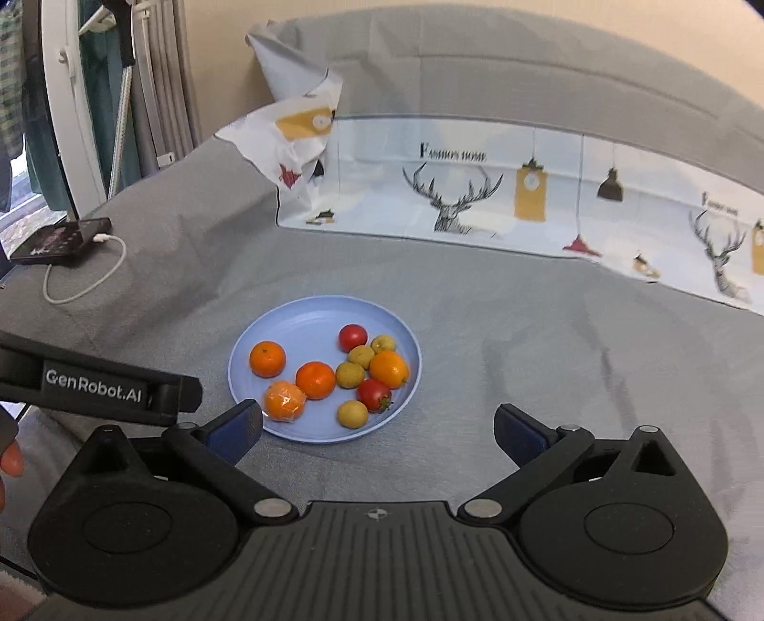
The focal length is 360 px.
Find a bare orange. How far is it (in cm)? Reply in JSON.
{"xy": [314, 378], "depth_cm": 33.0}
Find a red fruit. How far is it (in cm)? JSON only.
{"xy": [354, 335], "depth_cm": 37.8}
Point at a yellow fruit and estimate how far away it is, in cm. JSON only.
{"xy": [351, 414], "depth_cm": 31.0}
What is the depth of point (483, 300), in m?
0.462
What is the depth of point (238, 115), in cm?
85.5
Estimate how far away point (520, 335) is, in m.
0.412
